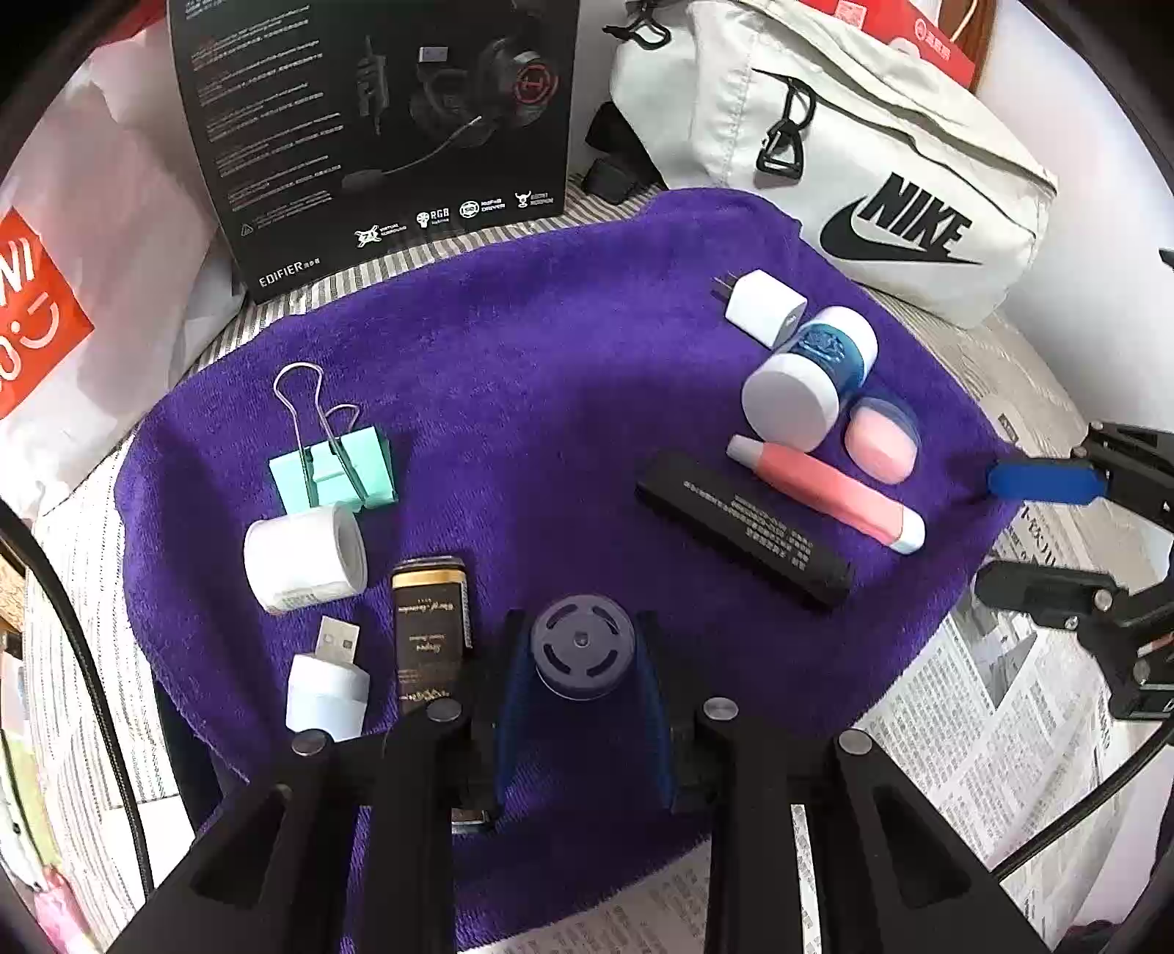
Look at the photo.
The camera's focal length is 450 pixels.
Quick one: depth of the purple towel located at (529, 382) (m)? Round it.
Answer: 0.17
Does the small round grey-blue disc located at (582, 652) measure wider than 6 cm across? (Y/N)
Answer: N
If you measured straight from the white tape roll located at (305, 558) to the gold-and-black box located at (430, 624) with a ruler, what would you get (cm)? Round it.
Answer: 4
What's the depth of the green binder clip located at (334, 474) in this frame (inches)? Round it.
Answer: 5
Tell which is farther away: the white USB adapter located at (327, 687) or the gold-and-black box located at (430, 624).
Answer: gold-and-black box
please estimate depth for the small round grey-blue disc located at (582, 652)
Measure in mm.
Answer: 109
